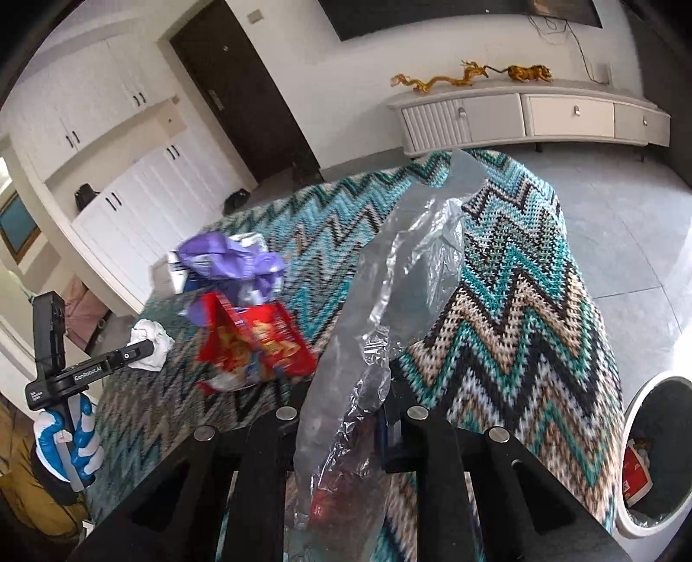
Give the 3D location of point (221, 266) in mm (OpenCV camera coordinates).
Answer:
(-102, -22, 192)

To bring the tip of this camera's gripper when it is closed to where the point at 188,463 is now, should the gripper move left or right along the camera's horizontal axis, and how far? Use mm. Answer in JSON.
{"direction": "left", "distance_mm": 45}

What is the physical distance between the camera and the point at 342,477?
7.0 cm

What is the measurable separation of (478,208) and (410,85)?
1.297 meters

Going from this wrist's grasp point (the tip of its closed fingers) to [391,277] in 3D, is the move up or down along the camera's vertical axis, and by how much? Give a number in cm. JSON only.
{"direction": "up", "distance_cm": 4.2}

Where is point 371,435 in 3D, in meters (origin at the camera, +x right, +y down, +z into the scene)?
(0.007, 0.046, 0.078)

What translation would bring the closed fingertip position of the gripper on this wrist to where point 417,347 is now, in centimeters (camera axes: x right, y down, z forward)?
(3.8, -0.5, 2.3)

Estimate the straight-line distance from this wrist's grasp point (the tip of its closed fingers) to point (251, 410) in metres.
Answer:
0.094

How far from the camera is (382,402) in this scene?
80 millimetres

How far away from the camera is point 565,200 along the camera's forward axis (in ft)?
2.460

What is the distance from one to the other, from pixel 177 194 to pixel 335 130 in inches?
54.40

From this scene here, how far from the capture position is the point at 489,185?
223 mm

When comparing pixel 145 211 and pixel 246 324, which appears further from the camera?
pixel 145 211

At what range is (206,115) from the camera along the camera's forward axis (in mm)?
1805

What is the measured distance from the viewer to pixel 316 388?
3.07 inches

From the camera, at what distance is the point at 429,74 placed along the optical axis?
0.973 m

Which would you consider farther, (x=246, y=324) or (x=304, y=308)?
(x=304, y=308)

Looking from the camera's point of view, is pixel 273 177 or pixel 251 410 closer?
pixel 251 410

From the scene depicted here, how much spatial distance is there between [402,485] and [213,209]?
2.539 meters

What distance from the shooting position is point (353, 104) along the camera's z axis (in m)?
1.232

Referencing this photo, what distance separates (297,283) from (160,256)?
77.97 inches

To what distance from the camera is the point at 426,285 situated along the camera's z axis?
0.286 ft

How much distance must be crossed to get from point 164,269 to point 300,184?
169.6 centimetres

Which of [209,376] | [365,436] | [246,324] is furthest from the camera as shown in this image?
[209,376]

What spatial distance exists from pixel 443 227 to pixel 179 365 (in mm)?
282

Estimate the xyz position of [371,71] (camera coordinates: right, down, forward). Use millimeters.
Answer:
(106, -1171, 1041)

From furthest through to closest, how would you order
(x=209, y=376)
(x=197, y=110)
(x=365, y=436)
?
(x=197, y=110) > (x=209, y=376) > (x=365, y=436)
